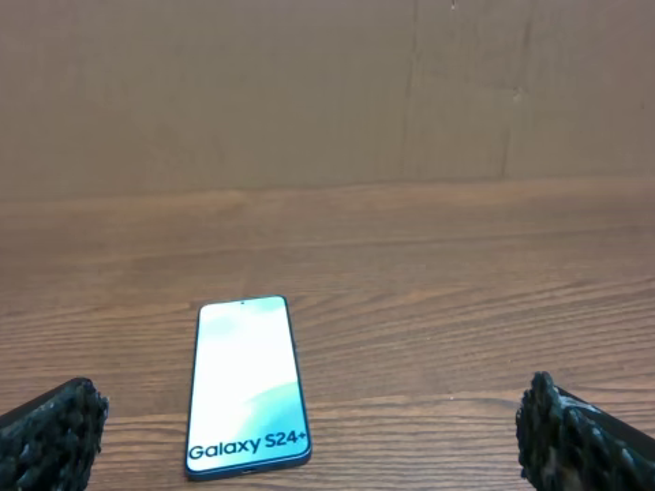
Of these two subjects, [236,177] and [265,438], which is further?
[236,177]

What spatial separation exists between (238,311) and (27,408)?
296 millimetres

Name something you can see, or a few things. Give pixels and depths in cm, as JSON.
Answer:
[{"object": "brown cardboard wall", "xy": [317, 94], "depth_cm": 56.8}]

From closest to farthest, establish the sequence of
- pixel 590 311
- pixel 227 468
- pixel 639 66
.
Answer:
pixel 227 468 → pixel 590 311 → pixel 639 66

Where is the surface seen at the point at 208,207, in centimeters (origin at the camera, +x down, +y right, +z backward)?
(-4.8, -15.4, -56.9)

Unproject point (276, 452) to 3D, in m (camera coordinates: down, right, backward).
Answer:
(0.121, -0.030, -0.258)

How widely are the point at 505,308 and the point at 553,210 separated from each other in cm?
22.6

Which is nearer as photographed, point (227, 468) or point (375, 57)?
point (227, 468)

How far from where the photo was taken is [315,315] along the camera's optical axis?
38.0 cm

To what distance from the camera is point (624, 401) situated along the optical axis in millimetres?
299

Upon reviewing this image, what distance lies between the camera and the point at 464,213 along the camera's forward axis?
544mm

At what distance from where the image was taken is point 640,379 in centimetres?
31.5

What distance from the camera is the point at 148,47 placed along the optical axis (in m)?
0.53

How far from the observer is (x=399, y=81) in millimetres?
568

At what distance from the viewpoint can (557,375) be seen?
31.9 cm

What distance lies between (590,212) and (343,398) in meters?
0.42

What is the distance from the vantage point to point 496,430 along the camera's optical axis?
0.921 feet

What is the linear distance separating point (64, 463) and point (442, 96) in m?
0.59
